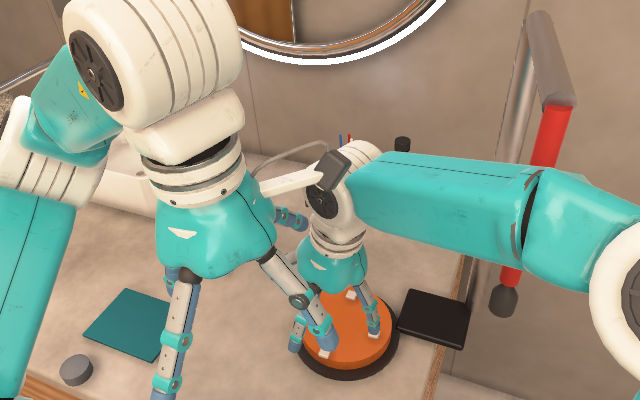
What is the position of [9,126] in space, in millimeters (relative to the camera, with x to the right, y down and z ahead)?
(-272, -64, 422)

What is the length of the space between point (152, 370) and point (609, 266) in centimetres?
76.4

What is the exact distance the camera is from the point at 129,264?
3.368ft

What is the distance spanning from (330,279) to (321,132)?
71.9cm

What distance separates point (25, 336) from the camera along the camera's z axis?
43.4cm

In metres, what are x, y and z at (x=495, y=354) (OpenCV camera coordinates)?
(0.527, 0.464, 1.449)

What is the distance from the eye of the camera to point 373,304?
57.6 cm

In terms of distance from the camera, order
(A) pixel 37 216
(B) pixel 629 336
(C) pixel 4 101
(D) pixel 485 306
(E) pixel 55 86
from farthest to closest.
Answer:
(D) pixel 485 306 > (C) pixel 4 101 > (A) pixel 37 216 > (E) pixel 55 86 > (B) pixel 629 336

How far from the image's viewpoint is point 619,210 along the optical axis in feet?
0.88

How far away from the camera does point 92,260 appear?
1042 millimetres

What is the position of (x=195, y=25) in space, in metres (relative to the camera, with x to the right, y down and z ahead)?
(-0.061, -0.085, 0.235)

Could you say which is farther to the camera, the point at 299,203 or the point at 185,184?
the point at 299,203

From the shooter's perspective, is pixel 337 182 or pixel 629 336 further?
pixel 337 182

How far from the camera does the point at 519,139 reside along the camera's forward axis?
64.0 cm

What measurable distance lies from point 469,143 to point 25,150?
86.5cm

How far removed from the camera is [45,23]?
134.7 centimetres

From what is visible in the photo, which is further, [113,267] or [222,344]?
[113,267]

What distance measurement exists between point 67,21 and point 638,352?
32.5 centimetres

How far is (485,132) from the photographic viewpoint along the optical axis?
1026 mm

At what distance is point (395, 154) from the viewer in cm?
42.7

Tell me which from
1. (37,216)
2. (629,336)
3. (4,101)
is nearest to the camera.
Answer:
(629,336)

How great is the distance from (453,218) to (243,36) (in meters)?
0.86

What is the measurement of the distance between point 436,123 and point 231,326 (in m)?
0.60
